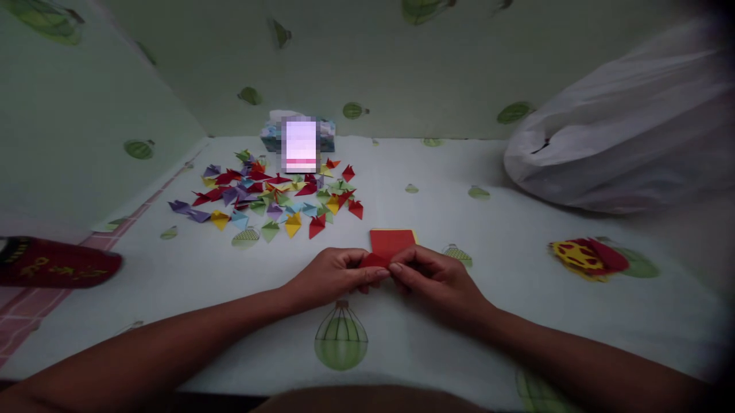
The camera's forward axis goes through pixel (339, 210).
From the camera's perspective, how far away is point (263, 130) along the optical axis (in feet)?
1.402

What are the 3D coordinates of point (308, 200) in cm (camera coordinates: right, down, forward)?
(-6.3, -2.6, 36.1)

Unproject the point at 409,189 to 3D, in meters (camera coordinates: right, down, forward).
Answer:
(0.149, -0.058, 0.380)

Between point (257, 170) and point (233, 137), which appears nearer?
point (257, 170)

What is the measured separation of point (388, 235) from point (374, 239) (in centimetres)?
2.5

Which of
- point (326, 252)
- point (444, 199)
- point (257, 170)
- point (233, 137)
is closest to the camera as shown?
point (326, 252)

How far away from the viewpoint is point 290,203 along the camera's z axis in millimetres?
354

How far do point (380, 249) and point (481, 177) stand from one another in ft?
1.075

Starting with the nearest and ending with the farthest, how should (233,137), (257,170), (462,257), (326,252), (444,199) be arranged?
(326,252), (462,257), (444,199), (257,170), (233,137)

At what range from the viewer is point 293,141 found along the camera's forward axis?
43.8 centimetres

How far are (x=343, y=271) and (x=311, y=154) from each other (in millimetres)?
368

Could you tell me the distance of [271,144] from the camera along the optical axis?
44.0 cm

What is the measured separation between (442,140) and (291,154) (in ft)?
1.374

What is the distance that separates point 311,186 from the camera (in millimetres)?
382

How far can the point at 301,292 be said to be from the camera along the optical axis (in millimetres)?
183

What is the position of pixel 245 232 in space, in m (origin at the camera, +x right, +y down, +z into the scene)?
(-0.164, 0.052, 0.310)

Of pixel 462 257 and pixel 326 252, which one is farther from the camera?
pixel 462 257

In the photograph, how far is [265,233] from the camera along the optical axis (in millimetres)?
310

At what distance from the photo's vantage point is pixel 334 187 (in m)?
0.383

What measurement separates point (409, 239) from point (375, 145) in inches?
14.26

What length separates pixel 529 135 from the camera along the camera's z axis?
0.907ft

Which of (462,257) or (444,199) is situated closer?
(462,257)

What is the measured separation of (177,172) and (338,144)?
405 mm
